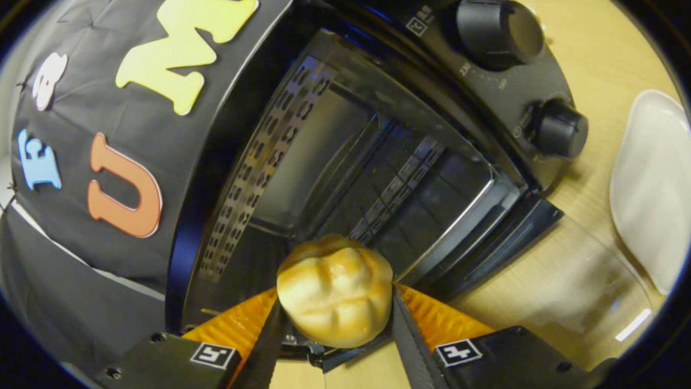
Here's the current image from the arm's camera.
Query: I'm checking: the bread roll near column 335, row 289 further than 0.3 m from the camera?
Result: nope
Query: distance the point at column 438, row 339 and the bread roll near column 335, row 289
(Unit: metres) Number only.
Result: 0.057
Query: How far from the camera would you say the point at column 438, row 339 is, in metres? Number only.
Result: 0.073
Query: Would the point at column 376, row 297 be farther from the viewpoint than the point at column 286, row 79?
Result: yep
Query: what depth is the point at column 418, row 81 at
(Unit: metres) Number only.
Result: 0.080
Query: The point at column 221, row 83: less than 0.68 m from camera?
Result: yep
